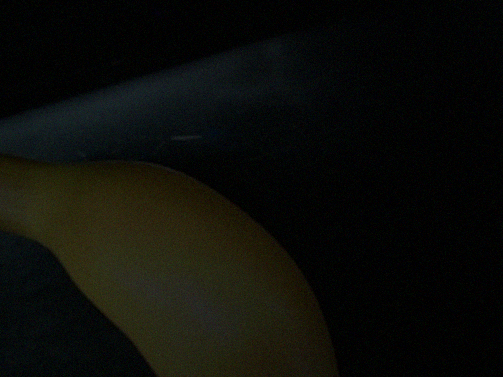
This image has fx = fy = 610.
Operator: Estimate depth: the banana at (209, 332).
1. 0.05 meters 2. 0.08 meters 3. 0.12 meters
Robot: 3. 0.12 meters
